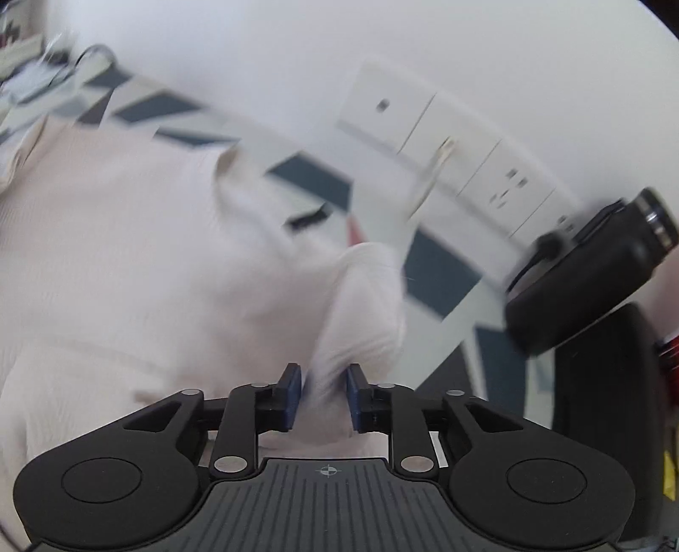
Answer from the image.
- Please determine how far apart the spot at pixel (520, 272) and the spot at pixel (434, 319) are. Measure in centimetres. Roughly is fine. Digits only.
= 16
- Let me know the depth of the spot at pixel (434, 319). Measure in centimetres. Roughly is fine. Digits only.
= 32
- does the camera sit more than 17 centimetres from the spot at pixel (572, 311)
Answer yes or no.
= yes
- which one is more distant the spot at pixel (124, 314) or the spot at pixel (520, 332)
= spot at pixel (520, 332)
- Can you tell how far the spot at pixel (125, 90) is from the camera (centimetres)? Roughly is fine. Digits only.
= 37
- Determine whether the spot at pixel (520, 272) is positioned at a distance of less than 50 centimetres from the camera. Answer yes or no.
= yes
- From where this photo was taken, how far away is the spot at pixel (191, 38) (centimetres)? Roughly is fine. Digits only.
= 33
